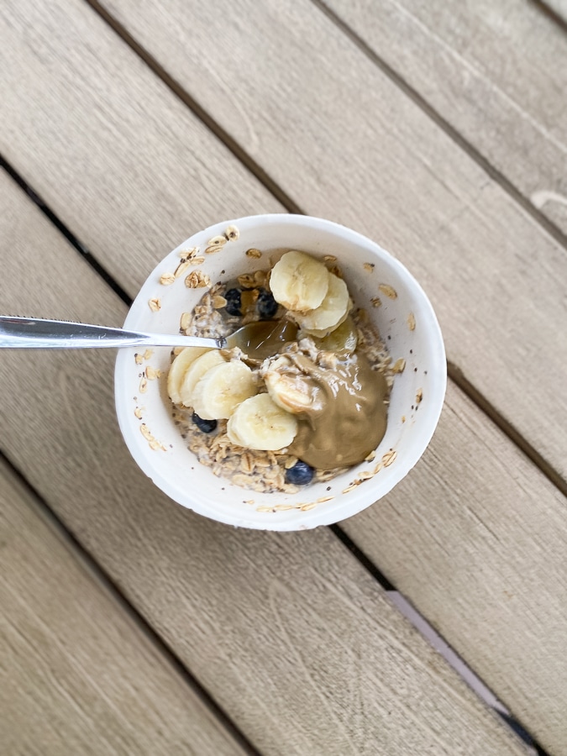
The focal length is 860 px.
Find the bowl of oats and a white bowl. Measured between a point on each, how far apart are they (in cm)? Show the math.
Bowl of oats: at (281, 373), depth ≈ 36.0 cm
White bowl: at (362, 291), depth ≈ 38.0 cm
Offset in the image plane ≈ 5.1 cm
Depth offset = 38.0 - 36.0 = 2.0 cm
Straight-line distance = sqrt(offset in the image plane^2 + depth offset^2) = sqrt(5.1^2 + 2.0^2) = 5.5 cm
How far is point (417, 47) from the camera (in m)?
0.430
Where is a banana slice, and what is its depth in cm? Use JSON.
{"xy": [261, 425], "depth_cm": 36.0}
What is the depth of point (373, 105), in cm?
42.9
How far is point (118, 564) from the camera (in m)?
0.419
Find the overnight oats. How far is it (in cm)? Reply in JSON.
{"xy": [281, 377], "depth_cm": 35.8}
